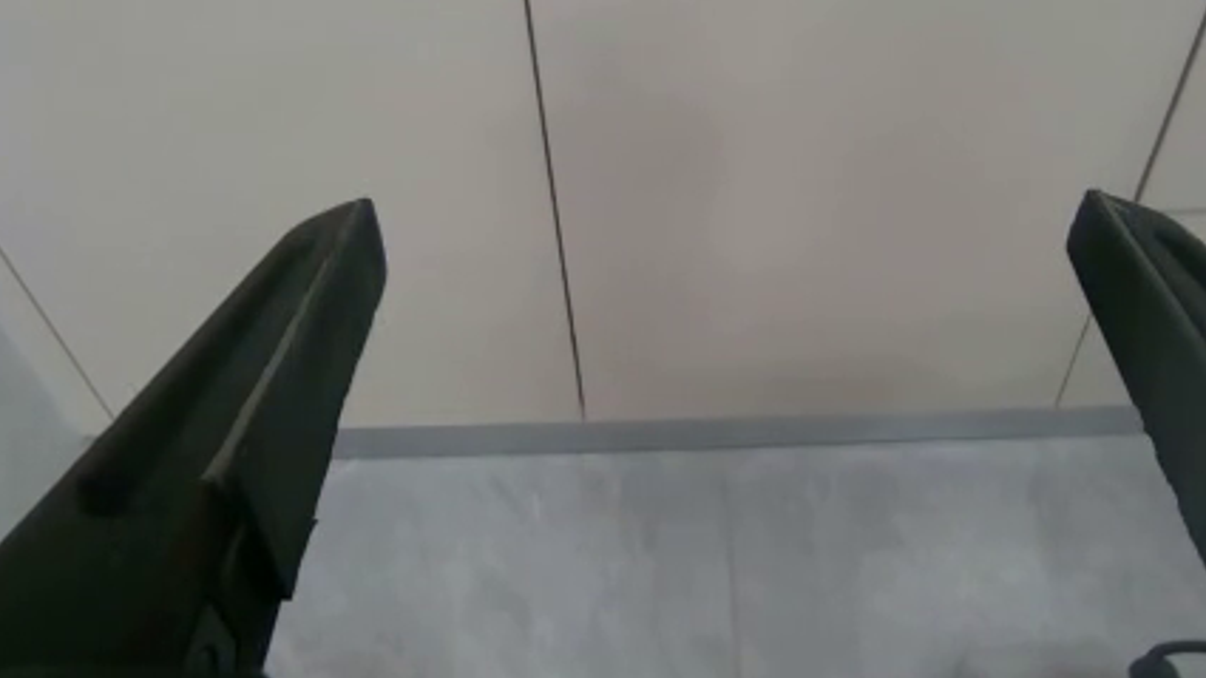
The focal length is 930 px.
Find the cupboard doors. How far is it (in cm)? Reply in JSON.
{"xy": [696, 60], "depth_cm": 54.7}
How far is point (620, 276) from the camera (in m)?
0.66
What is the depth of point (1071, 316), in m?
0.71
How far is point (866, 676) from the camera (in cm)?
72.0
